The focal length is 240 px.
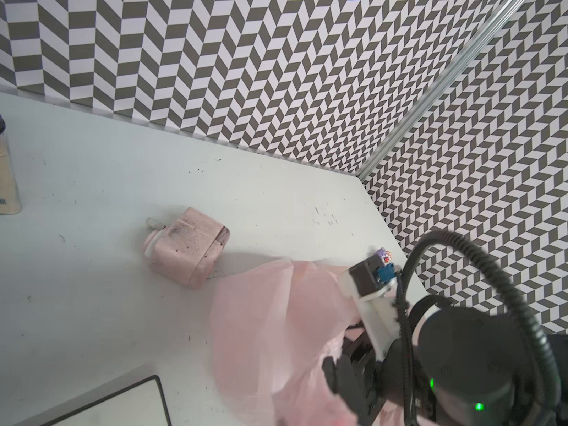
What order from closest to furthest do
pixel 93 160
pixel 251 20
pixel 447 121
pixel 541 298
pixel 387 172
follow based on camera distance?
pixel 93 160, pixel 251 20, pixel 541 298, pixel 447 121, pixel 387 172

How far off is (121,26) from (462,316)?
1.722 feet

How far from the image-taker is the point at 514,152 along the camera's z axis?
53.4 cm

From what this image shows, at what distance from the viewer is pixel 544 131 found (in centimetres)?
48.9

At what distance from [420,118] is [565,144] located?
37.0 centimetres

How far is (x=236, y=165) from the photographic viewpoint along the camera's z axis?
0.541 m

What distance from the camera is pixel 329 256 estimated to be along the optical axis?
518 millimetres

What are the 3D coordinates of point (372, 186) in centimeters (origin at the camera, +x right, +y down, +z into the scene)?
(34.5, -9.4, 87.5)

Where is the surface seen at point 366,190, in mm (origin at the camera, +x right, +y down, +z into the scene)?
(329, -81, 897)

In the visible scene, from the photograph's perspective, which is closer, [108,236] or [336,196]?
[108,236]

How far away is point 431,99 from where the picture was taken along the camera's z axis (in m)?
0.696

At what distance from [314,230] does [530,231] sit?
1.824 ft

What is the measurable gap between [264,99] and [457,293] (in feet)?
2.394

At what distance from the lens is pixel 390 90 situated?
2.134 ft

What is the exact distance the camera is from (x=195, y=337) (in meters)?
0.306

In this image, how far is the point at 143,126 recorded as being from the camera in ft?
1.546

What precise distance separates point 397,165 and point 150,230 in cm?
74.5

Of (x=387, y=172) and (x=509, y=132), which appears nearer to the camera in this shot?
(x=509, y=132)

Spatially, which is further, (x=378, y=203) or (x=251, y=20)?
(x=378, y=203)

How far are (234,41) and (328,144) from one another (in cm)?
36.0

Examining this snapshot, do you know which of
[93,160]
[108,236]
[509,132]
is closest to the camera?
[108,236]

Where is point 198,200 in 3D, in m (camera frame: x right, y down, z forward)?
(-0.137, -0.016, 0.438)

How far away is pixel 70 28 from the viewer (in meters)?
0.391
